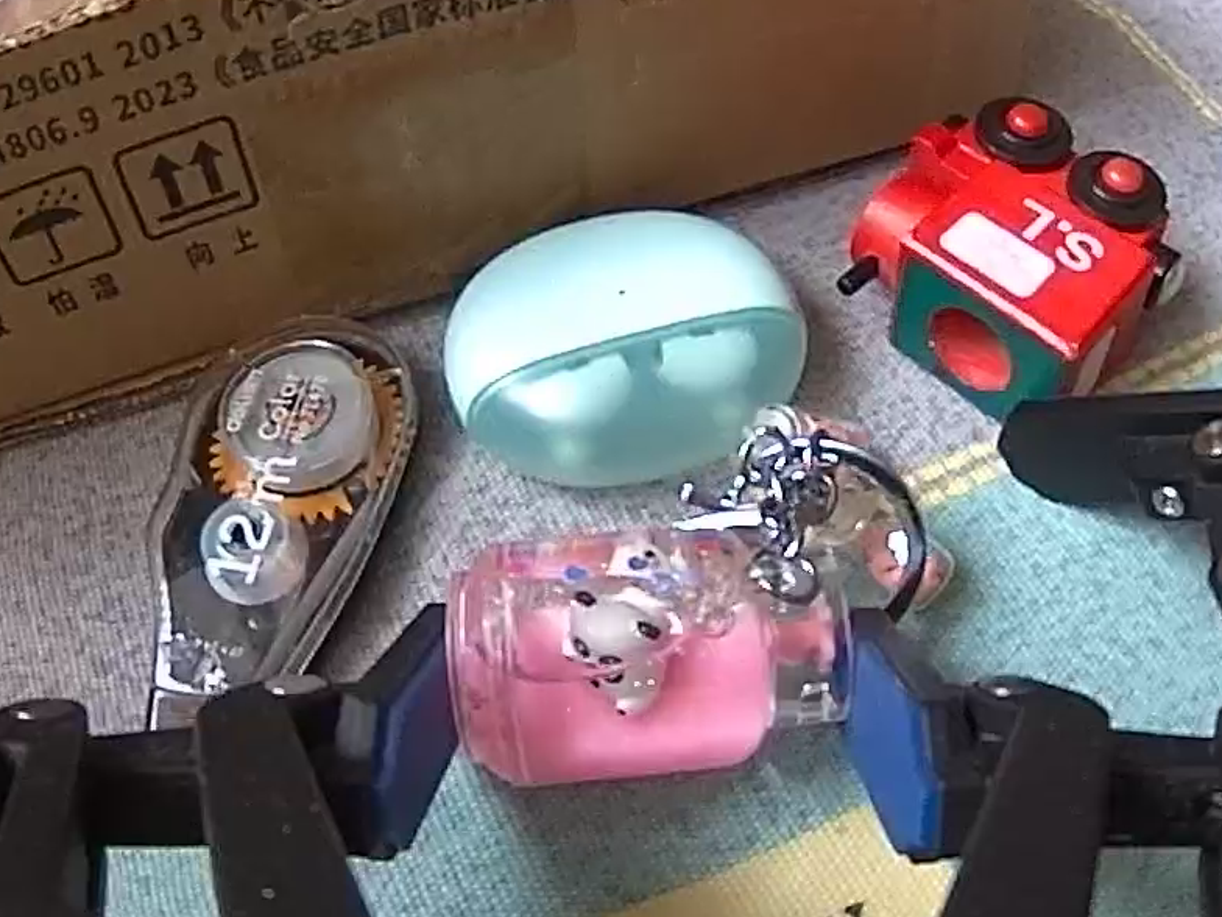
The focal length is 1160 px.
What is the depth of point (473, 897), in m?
0.136
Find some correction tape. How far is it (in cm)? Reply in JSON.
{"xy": [281, 477], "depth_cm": 16.5}
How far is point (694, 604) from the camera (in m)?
0.131
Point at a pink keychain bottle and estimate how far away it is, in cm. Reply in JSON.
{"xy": [632, 680], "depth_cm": 12.6}
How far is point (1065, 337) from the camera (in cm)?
16.2
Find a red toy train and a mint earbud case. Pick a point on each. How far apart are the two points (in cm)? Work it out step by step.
Red toy train: at (1023, 281), depth ≈ 16.9 cm
Mint earbud case: at (624, 345), depth ≈ 16.9 cm
Gap in the image plane ≈ 6.1 cm
Depth gap = 16.9 - 16.9 = 0.0 cm
Straight-line distance = sqrt(gap in the image plane^2 + depth gap^2) = sqrt(6.1^2 + 0.0^2) = 6.1 cm
